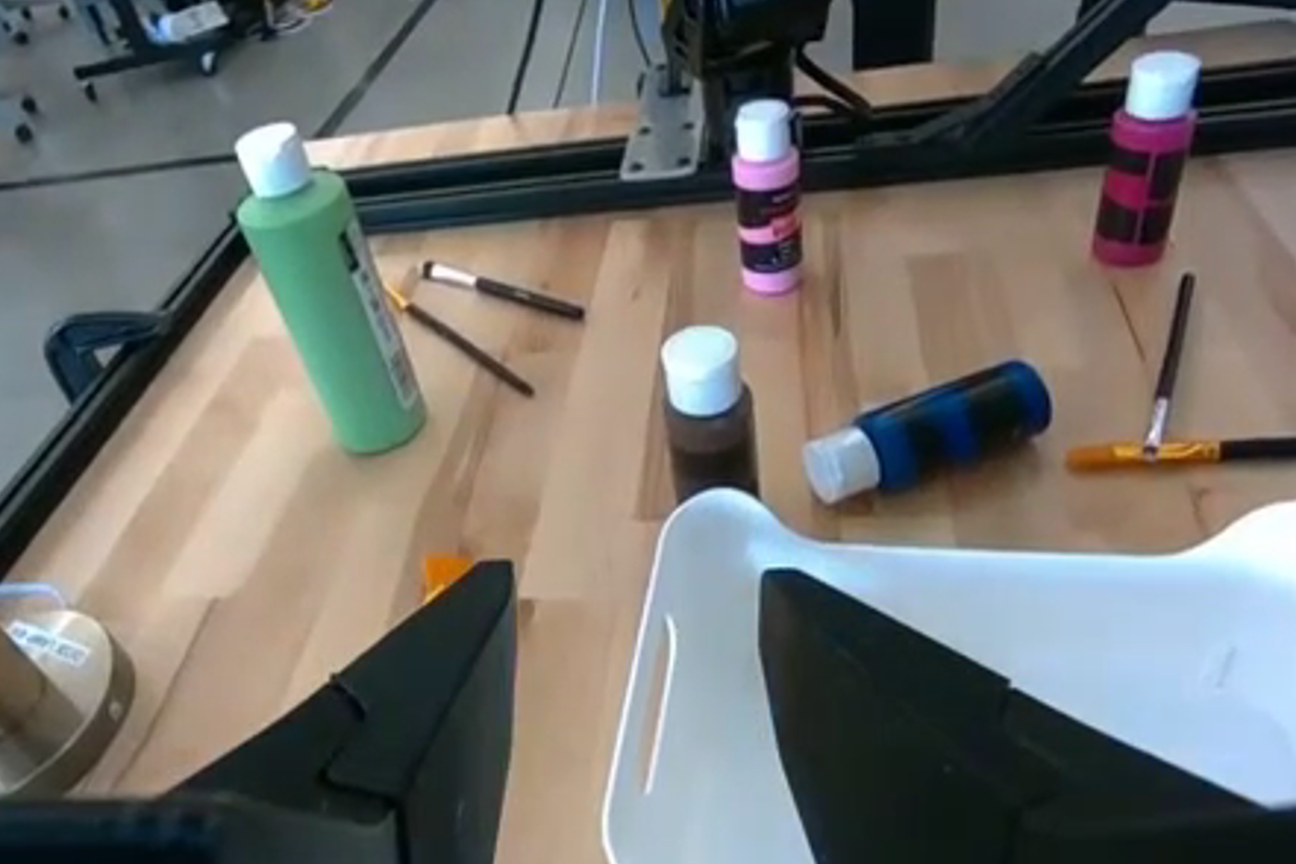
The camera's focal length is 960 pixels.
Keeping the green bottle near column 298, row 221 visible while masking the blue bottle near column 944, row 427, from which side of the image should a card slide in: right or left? right
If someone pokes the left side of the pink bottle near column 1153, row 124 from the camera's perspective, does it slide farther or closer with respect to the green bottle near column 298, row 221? farther
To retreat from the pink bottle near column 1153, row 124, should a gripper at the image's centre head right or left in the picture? left
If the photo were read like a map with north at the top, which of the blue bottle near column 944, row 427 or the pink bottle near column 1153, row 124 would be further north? the pink bottle
